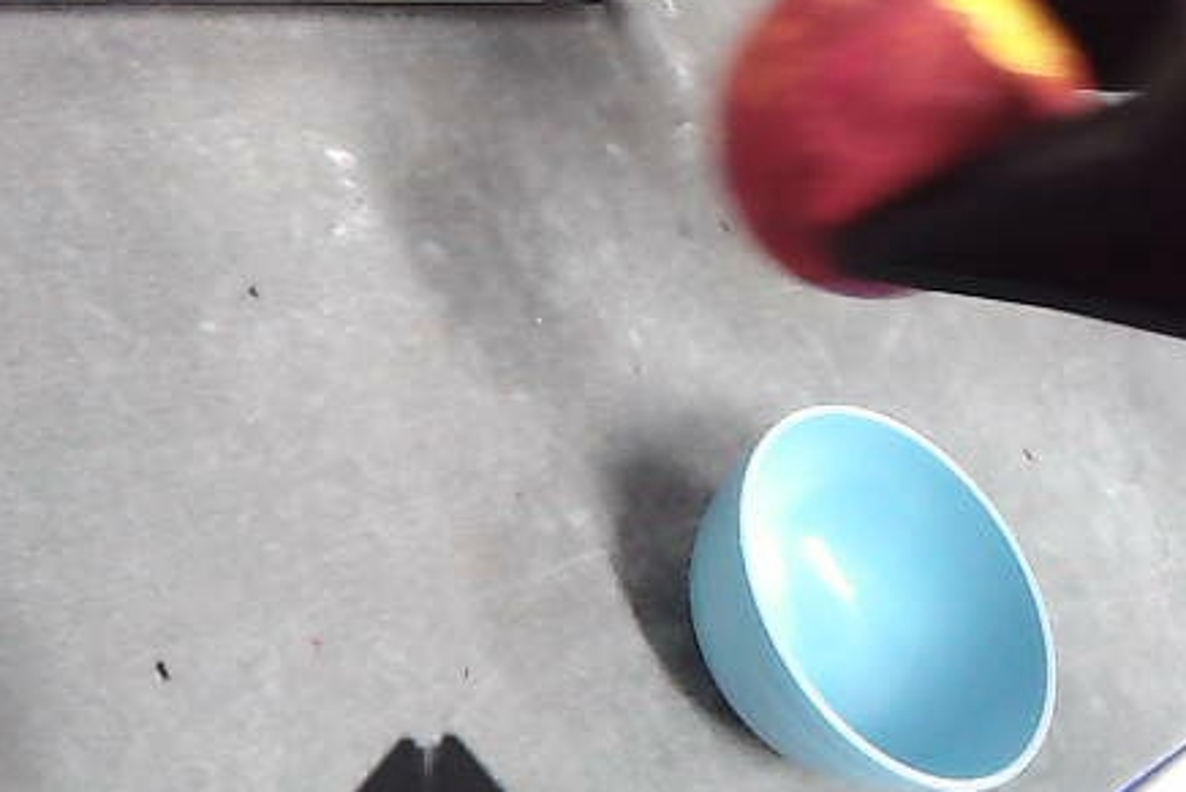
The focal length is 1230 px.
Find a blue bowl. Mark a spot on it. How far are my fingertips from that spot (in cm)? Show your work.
Where the fingertips would meet: at (441, 769), depth: about 12.3 cm
Blue bowl: at (866, 608), depth: about 42.7 cm
Forward = object depth - fingertip depth = 42.7 - 12.3 = 30.4 cm
Right of the fingertips: about 14.9 cm
Down from the fingertips: about 1.7 cm
Total distance = sqrt(forward^2 + right^2 + down^2) = sqrt(30.4^2 + 14.9^2 + 1.7^2) = 33.9 cm
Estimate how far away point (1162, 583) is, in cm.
54.1
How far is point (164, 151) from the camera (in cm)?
38.1
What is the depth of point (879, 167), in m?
0.20
